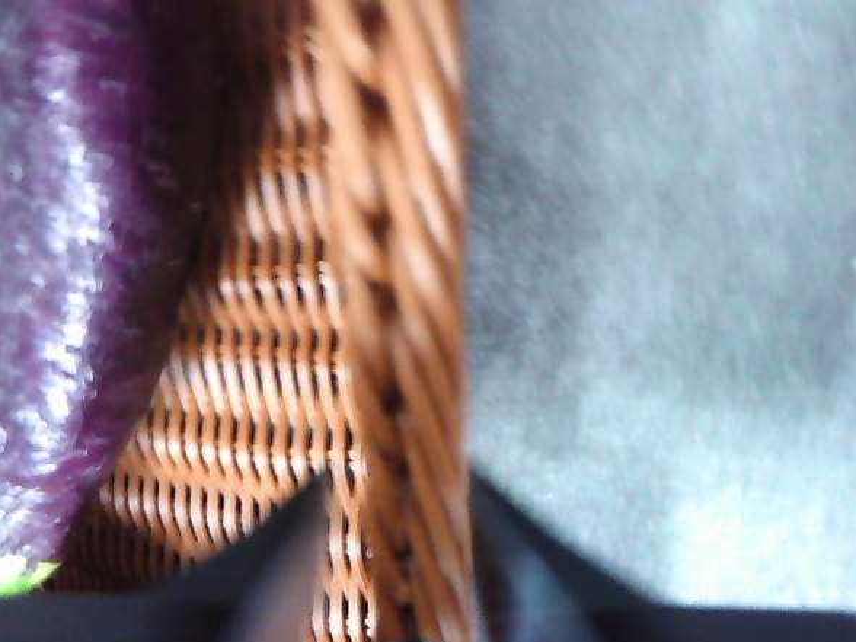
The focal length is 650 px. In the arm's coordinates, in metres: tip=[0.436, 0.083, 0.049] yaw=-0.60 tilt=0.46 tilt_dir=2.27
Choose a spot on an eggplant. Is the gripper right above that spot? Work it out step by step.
Eggplant: at (89, 93)
Going straight down, the gripper lands at: (411, 504)
Offset right in the image ≈ -0.051 m
Offset up in the image ≈ 0.072 m
Image right, in the arm's axes = (cos(yaw), sin(yaw)) = (cos(-0.60), sin(-0.60)) = (0.825, -0.565)
Image up, in the arm's axes = (-sin(yaw), cos(yaw)) = (0.565, 0.825)
Move = offset right × image right + offset up × image up = -0.051 × (0.825, -0.565) + 0.072 × (0.565, 0.825) = (-0.001, 0.088) m
Goal = tip + move = (0.436, 0.083) + (-0.001, 0.088) = (0.435, 0.171) m
Distance to move = √((-0.001)² + 0.088²) = 0.088 m
Lined up (within 0.02 m)? 0.088 ≥ 0.02, so no
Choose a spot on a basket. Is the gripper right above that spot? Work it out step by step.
Basket: at (315, 363)
Going straight down, the gripper lands at: (411, 504)
Offset right in the image ≈ -0.036 m
Offset up in the image ≈ 0.017 m
Image right, in the arm's axes = (cos(yaw), sin(yaw)) = (cos(-0.60), sin(-0.60)) = (0.825, -0.565)
Image up, in the arm's axes = (-sin(yaw), cos(yaw)) = (0.565, 0.825)
Move = offset right × image right + offset up × image up = -0.036 × (0.825, -0.565) + 0.017 × (0.565, 0.825) = (-0.020, 0.034) m
Goal = tip + move = (0.436, 0.083) + (-0.020, 0.034) = (0.416, 0.117) m
Distance to move = √((-0.020)² + 0.034²) = 0.039 m
Lined up (within 0.02 m)? 0.039 ≥ 0.02, so no
